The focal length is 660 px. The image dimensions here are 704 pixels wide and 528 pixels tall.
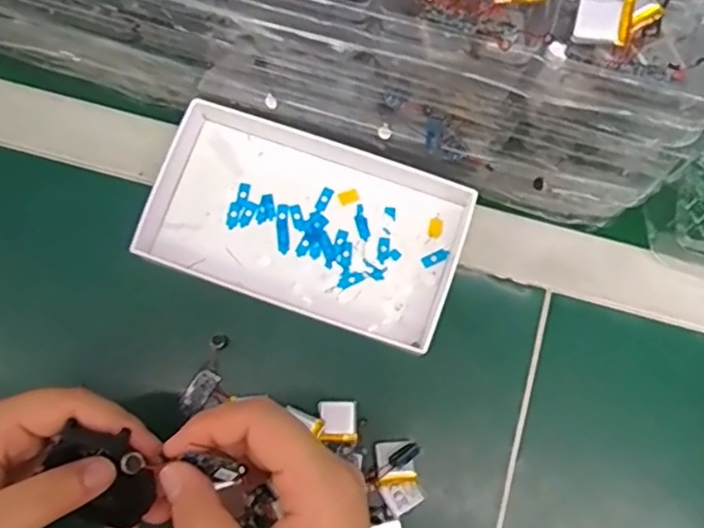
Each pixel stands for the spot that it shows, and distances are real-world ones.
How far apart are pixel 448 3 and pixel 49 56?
9.83 inches

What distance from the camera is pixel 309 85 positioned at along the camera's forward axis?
0.342 meters

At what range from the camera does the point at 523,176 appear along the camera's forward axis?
37.0 cm

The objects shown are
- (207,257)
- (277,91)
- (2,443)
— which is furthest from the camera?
(207,257)

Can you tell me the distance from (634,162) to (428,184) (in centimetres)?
11.7

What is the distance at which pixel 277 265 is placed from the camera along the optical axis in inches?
15.43

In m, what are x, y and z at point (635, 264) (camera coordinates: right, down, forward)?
(0.168, 0.000, 0.390)

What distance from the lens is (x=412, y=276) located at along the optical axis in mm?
391

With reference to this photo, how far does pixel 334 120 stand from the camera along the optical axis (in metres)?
0.367

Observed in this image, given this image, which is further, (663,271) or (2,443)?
(663,271)

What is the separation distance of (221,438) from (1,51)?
11.50 inches

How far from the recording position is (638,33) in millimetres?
284

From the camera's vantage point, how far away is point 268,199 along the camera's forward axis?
39.8 cm

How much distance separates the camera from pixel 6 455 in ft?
0.909

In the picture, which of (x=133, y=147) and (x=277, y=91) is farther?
(x=133, y=147)

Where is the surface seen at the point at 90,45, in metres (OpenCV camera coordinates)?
(-0.149, -0.124, 0.376)

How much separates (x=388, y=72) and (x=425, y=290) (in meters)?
0.134

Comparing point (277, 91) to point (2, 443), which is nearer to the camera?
point (2, 443)

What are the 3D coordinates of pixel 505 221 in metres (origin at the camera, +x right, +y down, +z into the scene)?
(0.094, -0.026, 0.402)

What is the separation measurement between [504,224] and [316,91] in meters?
0.141

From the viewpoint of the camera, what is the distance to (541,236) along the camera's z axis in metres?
0.399

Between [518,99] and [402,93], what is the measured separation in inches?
2.24

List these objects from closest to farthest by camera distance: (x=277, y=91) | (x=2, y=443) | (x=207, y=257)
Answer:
(x=2, y=443) < (x=277, y=91) < (x=207, y=257)
